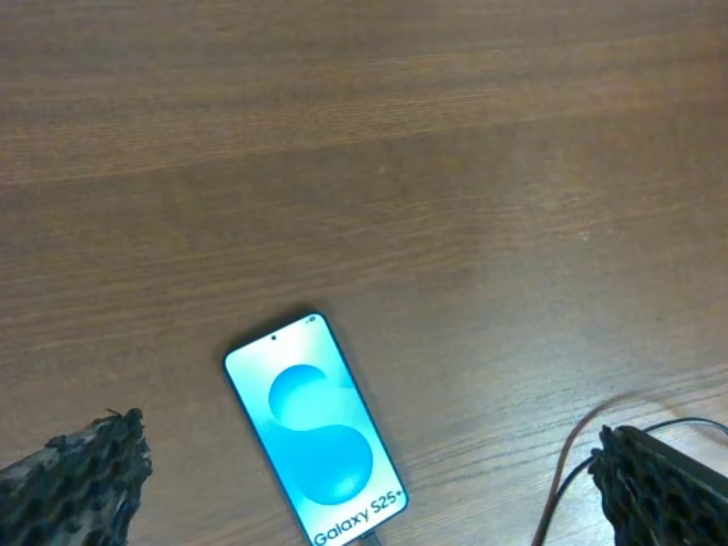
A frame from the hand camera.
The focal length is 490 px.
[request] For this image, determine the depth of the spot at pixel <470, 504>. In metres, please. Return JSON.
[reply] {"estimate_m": 0.37}
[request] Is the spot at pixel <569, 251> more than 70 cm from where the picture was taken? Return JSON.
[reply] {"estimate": false}
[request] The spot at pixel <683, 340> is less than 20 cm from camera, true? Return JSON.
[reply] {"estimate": false}
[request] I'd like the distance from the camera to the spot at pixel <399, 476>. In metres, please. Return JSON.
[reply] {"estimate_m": 0.36}
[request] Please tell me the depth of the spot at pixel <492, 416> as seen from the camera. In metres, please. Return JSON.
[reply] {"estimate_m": 0.38}
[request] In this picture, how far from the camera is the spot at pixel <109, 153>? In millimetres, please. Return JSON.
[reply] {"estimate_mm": 320}
